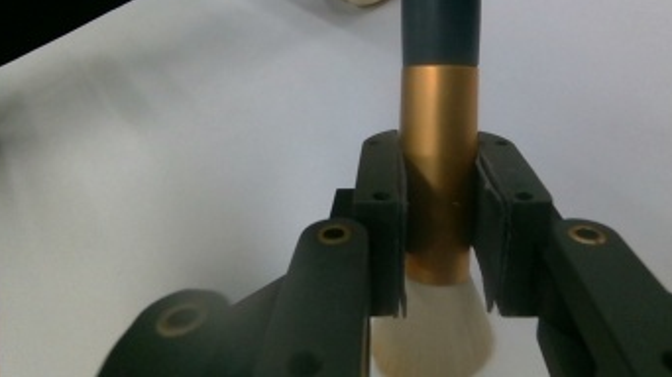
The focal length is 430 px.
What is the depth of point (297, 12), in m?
0.37
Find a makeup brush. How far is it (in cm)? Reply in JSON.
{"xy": [433, 342], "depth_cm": 7.9}
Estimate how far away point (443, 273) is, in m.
0.08
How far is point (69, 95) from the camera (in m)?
0.37
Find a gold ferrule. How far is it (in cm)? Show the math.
Position in the image: (439, 110)
Opposite edges: (439, 65), (439, 283)
Apparent span = 283 − 65 = 218 px
Actual span ≈ 4.2 cm
Depth = focal length × actual span / apparent span = 430 × 4.2 / 218 = 8.3 cm
